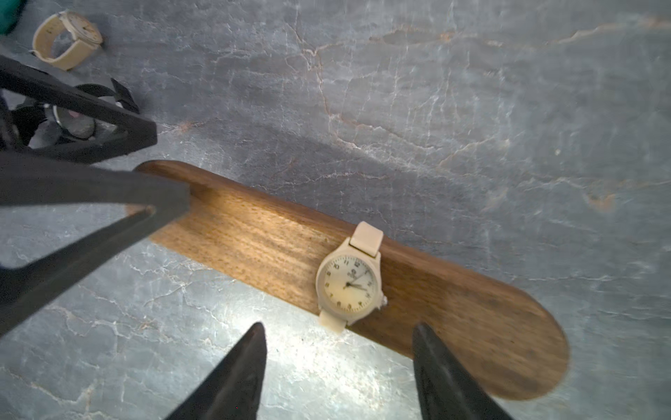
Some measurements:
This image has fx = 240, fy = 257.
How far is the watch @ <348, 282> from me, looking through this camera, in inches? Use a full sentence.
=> Looking through the camera, the watch @ <348, 282> is about 4.5 inches away.
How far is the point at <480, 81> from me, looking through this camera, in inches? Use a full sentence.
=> Looking through the camera, the point at <480, 81> is about 8.1 inches away.
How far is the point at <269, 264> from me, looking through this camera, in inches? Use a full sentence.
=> Looking through the camera, the point at <269, 264> is about 5.1 inches away.
